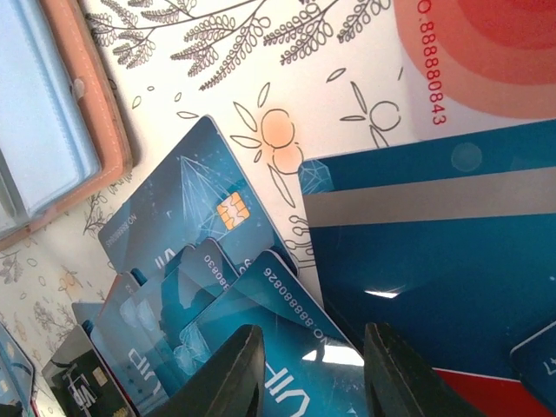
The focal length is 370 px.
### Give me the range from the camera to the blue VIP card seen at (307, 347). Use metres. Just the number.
0.102

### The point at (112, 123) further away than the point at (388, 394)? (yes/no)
yes

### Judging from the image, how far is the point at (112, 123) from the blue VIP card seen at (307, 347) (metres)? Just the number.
0.095

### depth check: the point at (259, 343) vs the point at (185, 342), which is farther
point at (185, 342)

